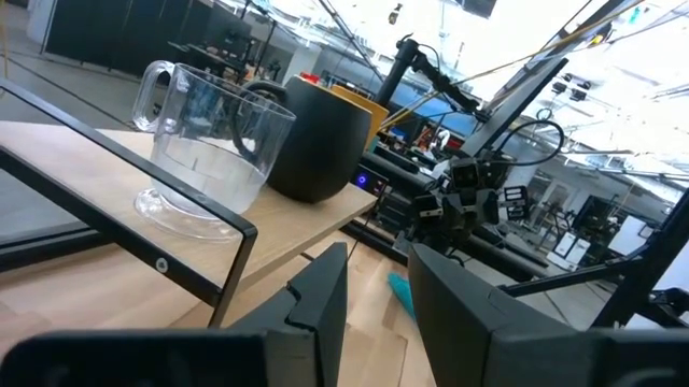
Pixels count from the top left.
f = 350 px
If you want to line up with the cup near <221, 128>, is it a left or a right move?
Left, no doubt.
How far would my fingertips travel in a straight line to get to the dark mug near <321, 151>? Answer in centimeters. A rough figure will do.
I estimate 22 cm.
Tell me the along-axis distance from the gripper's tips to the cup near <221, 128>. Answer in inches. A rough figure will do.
4 in from the fingertips.
